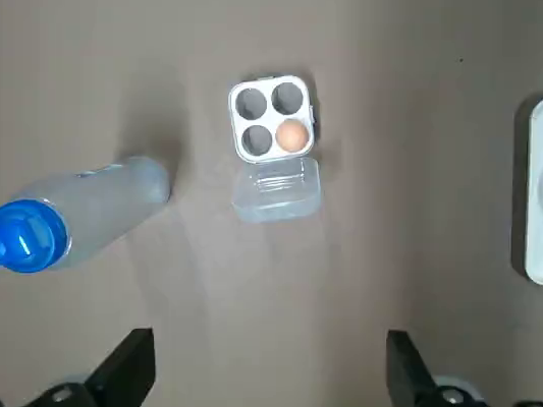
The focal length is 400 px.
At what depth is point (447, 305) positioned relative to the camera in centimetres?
57.2

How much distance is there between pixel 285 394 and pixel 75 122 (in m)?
0.52

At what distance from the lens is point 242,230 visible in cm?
57.8

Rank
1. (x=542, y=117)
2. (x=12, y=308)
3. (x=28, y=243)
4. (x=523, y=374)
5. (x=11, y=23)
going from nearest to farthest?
(x=28, y=243)
(x=542, y=117)
(x=11, y=23)
(x=523, y=374)
(x=12, y=308)

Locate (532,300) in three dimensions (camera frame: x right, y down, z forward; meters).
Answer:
(0.386, 0.144, 0.558)

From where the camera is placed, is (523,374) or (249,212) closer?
(249,212)

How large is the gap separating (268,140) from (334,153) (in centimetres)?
9.2

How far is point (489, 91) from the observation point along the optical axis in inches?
19.80

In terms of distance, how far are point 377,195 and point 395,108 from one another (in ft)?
0.40

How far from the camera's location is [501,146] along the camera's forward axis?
516 mm

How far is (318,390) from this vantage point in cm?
62.3

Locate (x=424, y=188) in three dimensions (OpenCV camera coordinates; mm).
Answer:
(213, -21, 539)

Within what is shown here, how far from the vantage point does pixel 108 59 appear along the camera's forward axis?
54.4 cm

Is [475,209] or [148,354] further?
[475,209]

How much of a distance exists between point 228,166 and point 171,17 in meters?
0.21

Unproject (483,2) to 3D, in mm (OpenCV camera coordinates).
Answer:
(267, -254, 482)

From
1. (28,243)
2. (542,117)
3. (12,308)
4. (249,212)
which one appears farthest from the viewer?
(12,308)

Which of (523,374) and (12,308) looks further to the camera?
(12,308)

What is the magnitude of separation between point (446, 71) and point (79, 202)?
0.46 meters

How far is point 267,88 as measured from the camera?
50.2cm

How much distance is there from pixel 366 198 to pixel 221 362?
345mm

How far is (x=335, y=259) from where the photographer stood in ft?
1.88

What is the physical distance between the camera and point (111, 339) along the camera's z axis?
0.64 m
